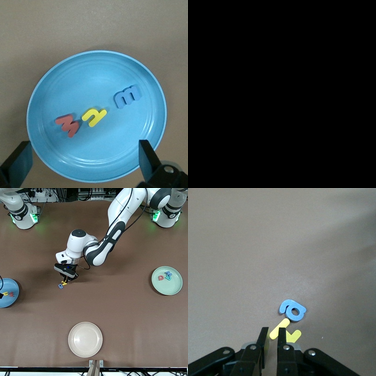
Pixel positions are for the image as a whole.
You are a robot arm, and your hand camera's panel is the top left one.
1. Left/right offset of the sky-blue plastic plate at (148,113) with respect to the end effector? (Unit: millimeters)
90 mm right
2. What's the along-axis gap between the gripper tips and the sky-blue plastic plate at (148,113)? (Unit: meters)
0.111 m
